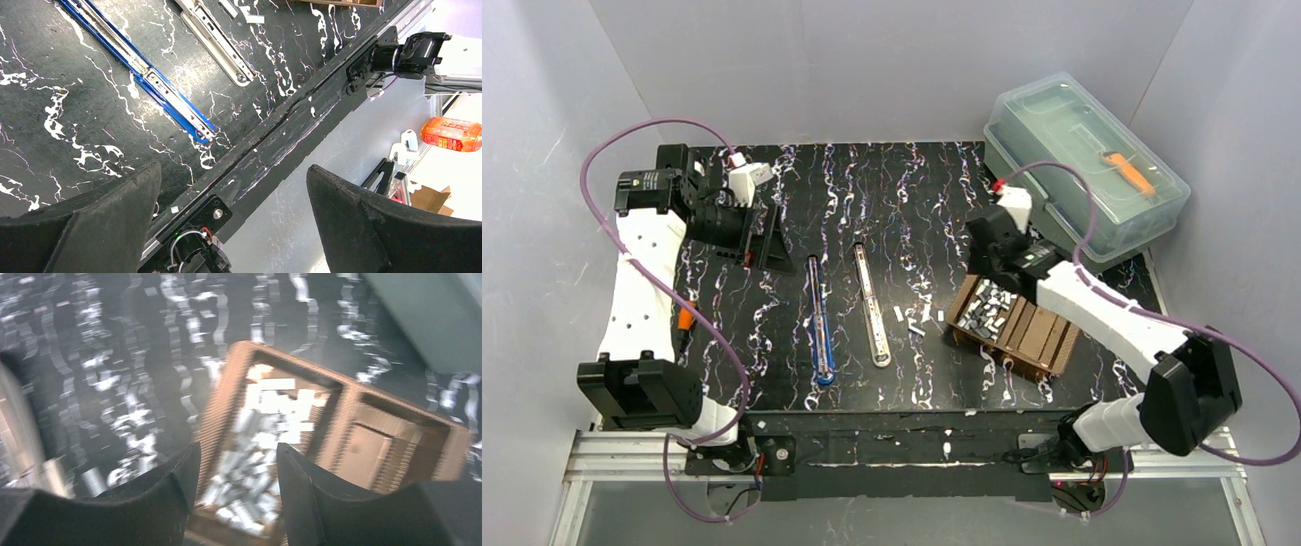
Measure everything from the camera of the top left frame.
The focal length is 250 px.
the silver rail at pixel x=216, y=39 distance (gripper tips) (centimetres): 26.7
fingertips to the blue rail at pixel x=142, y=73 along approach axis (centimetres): 18.7
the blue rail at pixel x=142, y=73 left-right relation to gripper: left
